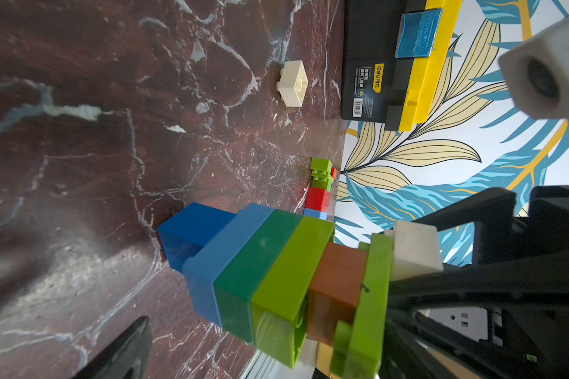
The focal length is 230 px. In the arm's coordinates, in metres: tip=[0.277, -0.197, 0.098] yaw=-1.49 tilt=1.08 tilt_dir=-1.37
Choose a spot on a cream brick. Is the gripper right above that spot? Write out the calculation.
Cream brick: pixel (415, 251)
Spot straight below the gripper: (250, 319)
Error right in the image ≈ 0.061 m
Error up in the image ≈ 0.014 m
Image right, in the arm's axes = (cos(yaw), sin(yaw)) = (cos(-1.49), sin(-1.49)) = (0.081, -0.997)
Image up, in the arm's axes = (-sin(yaw), cos(yaw)) = (0.997, 0.081)
Move = error right × image right + error up × image up = 0.061 × (0.081, -0.997) + 0.014 × (0.997, 0.081) = (0.019, -0.060) m
Goal = tip + move = (0.277, -0.197) + (0.019, -0.060) = (0.296, -0.257) m
Distance to move = √(0.019² + (-0.060)²) = 0.063 m
Lined up (within 0.02 m)? 0.063 ≥ 0.02, so no
